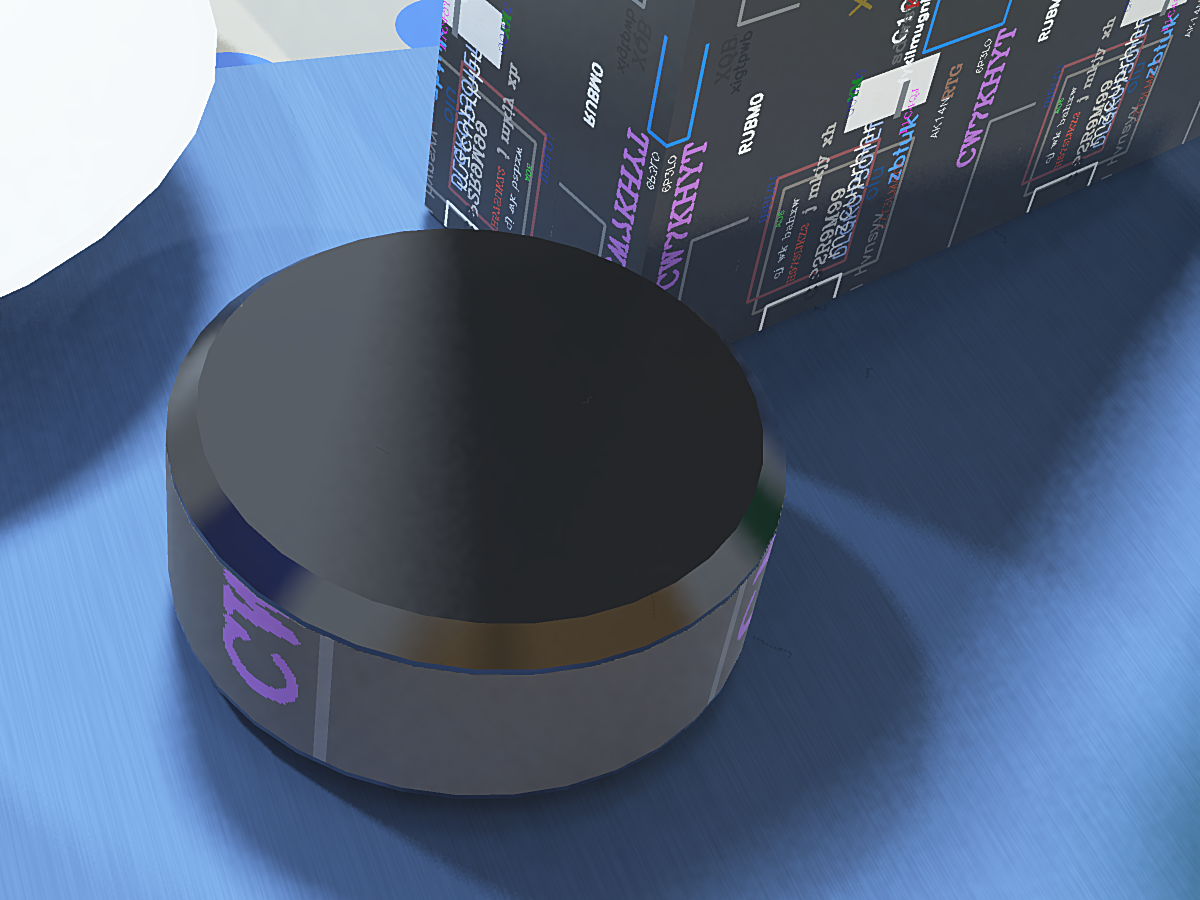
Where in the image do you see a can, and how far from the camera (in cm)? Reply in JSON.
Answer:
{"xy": [468, 511], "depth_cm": 25.4}

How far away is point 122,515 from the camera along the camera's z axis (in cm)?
29.2

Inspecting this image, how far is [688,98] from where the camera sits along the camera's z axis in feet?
0.939

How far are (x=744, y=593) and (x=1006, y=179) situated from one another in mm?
135

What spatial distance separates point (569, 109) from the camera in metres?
0.306

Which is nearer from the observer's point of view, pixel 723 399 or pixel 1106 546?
pixel 723 399

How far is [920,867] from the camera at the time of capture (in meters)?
0.267

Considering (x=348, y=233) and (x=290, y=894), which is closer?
(x=290, y=894)

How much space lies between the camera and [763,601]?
29.7cm

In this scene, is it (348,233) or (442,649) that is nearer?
(442,649)

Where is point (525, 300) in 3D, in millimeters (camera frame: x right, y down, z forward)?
(-11, -22, 285)

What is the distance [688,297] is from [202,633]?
101mm

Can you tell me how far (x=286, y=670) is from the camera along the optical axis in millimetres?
251

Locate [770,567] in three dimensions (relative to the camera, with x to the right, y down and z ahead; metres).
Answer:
(0.026, 0.018, 0.303)

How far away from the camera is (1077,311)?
35.9 centimetres

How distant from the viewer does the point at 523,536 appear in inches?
9.93

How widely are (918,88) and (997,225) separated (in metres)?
0.056

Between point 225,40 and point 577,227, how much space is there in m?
0.106
